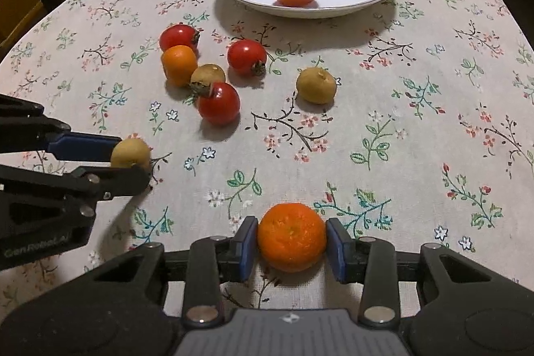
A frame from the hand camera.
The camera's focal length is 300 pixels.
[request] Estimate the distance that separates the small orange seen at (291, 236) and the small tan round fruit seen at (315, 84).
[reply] 0.108 m
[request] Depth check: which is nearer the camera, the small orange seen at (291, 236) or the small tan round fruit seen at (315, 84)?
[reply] The small orange
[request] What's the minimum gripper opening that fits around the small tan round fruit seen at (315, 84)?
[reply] 0.027 m
